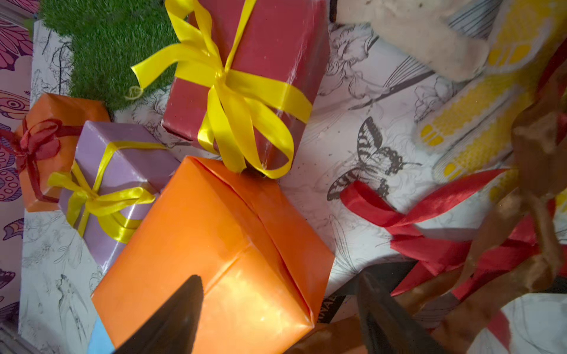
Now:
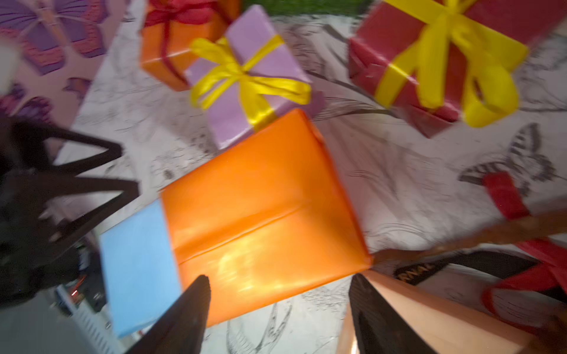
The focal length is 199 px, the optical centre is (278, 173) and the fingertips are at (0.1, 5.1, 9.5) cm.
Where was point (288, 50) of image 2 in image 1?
[123, 155]
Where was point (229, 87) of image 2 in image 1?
[91, 209]
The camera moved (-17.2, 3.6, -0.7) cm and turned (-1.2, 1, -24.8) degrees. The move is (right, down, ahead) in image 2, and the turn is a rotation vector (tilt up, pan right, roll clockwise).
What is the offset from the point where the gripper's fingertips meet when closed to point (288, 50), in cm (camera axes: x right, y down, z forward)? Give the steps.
In image 1: (123, 155)
Lens distortion: small
Without the rotation = (123, 155) rotated by (1.2, -1, 24.8) degrees = (140, 85)
Shift in x = 140 - 288 = -148 px
Pixels from centre = 140 - 278 = -138 px
Depth = (focal length * move right - pixels from centre * move ahead) / shift = (199 * (-17.2) - (-138) * (-0.7)) / (-148) = (-3422.8 - 96.6) / (-148) = -3519.4 / (-148) = 23.8 cm
Right of the camera: about 1.3 cm
Down from the camera: about -13.7 cm
From the fingertips = (right, down, depth) - fingertips = (1.3, -13.7, 23.8) - (0.1, 5.1, 9.5) = (1.2, -18.8, 14.3) cm
Is that point where the fingertips would close? no
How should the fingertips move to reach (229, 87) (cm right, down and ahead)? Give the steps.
In image 1: (91, 209)
Lens distortion: small
Without the rotation = (91, 209) rotated by (1.2, -1, 24.8) degrees = (87, 122)
Shift in x = 87 - 229 = -142 px
Pixels from centre = 87 - 278 = -191 px
Depth = (focal length * move right - pixels from centre * move ahead) / shift = (199 * (-17.2) - (-191) * (-0.7)) / (-142) = (-3422.8 - 133.7) / (-142) = -3556.5 / (-142) = 25.0 cm
Right of the camera: about -6.2 cm
Down from the camera: about -10.1 cm
From the fingertips = (right, down, depth) - fingertips = (-6.2, -10.1, 25.0) - (0.1, 5.1, 9.5) = (-6.3, -15.2, 15.5) cm
Is that point where the fingertips would close? no
